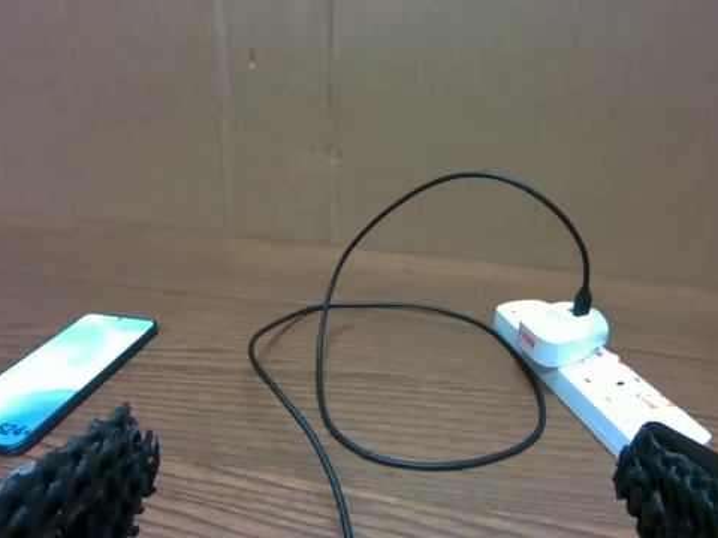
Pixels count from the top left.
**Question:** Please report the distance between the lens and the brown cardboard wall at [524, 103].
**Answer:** Approximately 53.3 cm.

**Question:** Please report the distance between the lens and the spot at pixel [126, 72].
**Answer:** Approximately 63.2 cm.

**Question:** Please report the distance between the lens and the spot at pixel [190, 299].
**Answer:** Approximately 52.8 cm.

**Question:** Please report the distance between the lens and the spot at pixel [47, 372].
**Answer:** Approximately 40.2 cm.

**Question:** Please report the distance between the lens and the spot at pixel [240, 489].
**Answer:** Approximately 30.9 cm.

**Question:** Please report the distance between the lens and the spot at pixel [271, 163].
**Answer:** Approximately 63.5 cm.

